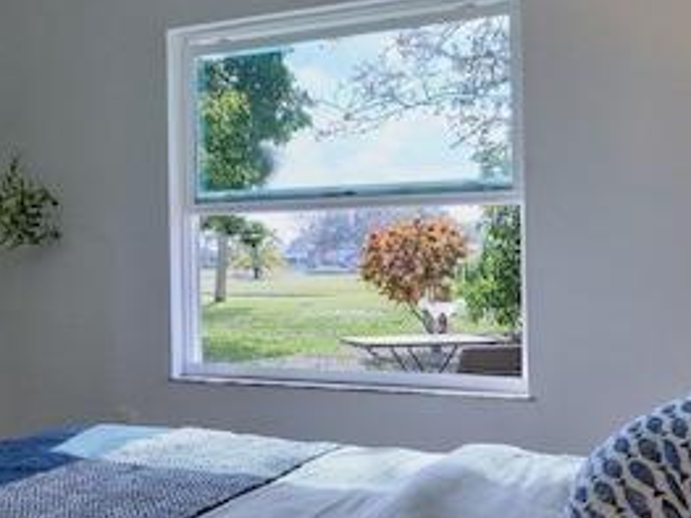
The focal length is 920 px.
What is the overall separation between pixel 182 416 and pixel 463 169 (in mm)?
1355

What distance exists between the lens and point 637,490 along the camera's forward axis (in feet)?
3.75

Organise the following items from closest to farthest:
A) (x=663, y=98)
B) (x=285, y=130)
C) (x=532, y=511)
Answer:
(x=532, y=511) < (x=663, y=98) < (x=285, y=130)

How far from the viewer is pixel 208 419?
3399 millimetres

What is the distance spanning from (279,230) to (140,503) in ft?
6.53

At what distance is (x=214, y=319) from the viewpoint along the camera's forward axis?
3574 mm

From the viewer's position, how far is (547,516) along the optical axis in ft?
4.80

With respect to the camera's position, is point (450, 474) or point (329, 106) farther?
point (329, 106)

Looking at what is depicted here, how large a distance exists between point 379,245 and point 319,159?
39 centimetres

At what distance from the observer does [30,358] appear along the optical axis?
3.60 m

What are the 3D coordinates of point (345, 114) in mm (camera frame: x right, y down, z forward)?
(-12, -521, 3389)

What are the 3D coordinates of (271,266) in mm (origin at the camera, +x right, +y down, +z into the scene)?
(-288, 31, 3524)

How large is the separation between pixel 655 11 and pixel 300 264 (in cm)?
141

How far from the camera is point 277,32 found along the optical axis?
11.2 feet

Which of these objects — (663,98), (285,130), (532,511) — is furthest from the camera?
(285,130)

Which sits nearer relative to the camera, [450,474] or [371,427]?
[450,474]

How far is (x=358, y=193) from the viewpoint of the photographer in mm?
3361

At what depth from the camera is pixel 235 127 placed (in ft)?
11.6

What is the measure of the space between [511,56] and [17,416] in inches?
91.6

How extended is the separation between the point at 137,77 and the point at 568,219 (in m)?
1.64

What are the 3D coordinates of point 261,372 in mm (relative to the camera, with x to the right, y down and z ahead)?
(-324, 427, 3480)

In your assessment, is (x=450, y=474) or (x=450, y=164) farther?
(x=450, y=164)

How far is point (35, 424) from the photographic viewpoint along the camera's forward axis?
3.59 metres
